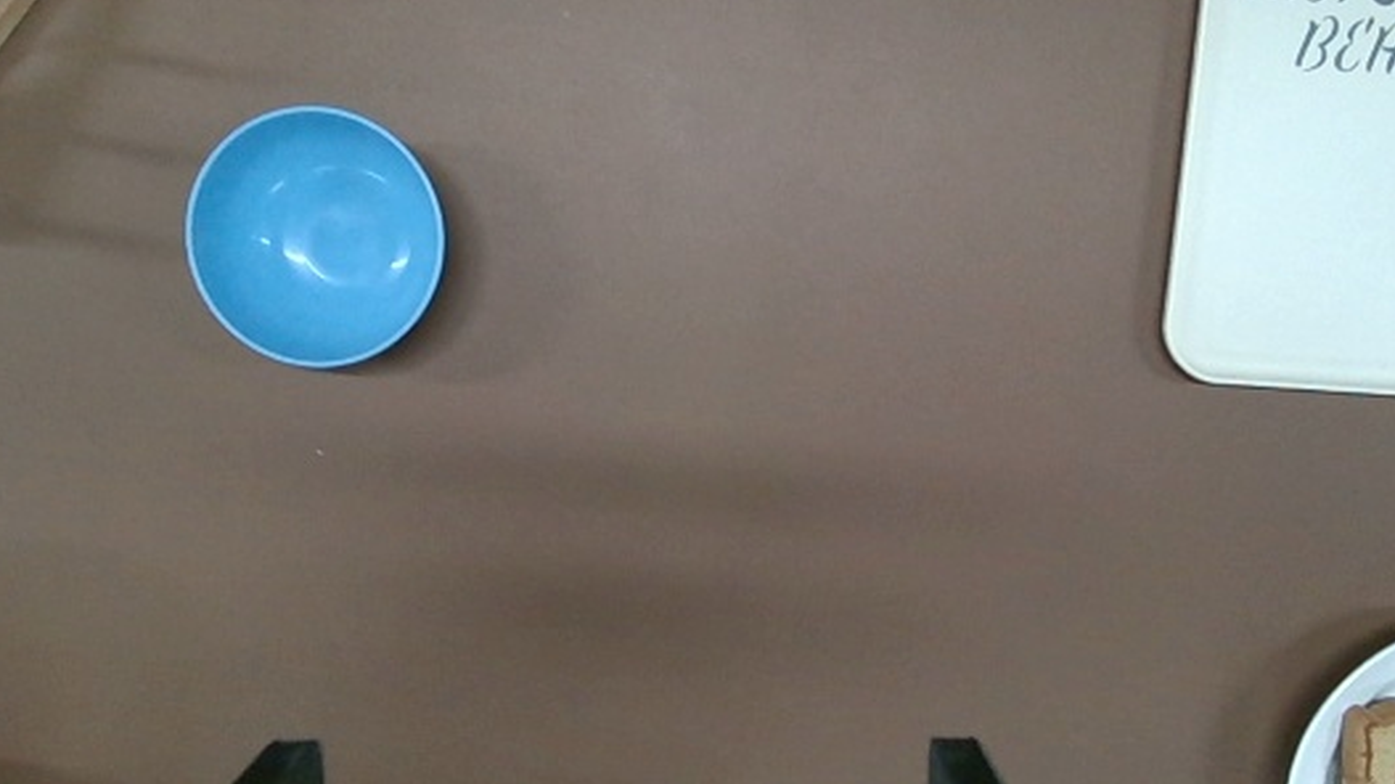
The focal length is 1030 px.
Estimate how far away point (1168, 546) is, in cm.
59.8
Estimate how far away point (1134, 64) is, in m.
0.568
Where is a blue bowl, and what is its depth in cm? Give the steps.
Pixel: (311, 215)
Edge pixels: (315, 107), (315, 366)
Span in pixels = 366 - 107 = 259 px
Physical span: about 13.5 cm
Distance = focal length * physical span / span in pixels = 1030 * 13.5 / 259 = 53.7 cm
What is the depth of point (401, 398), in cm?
59.1
